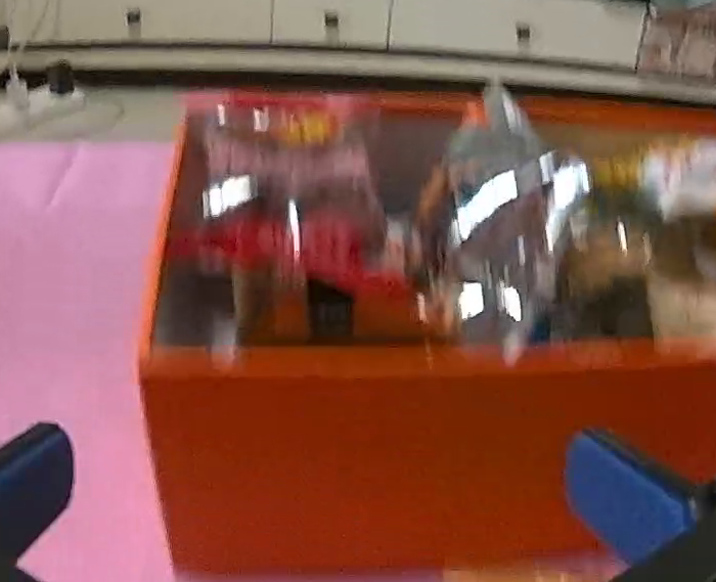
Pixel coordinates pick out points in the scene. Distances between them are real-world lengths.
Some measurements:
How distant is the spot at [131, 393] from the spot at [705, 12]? About 1.604 m
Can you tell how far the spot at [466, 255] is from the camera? About 0.252 m
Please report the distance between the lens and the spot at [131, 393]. About 0.316 m
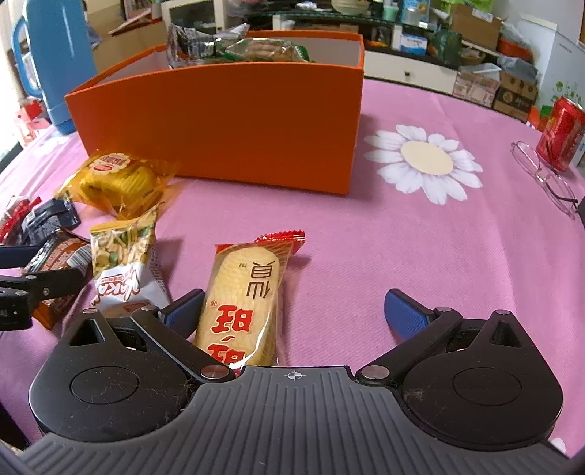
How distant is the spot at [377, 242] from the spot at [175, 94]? About 0.180 m
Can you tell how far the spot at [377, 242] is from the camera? About 0.185 m
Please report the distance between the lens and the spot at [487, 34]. About 0.955 m
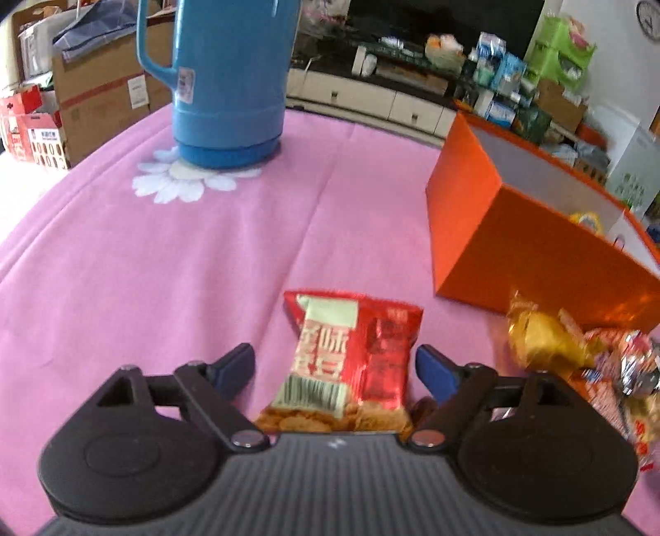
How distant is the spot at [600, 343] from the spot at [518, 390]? About 0.198 m
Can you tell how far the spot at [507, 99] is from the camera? About 1.212 m
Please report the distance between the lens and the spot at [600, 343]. About 0.188 m
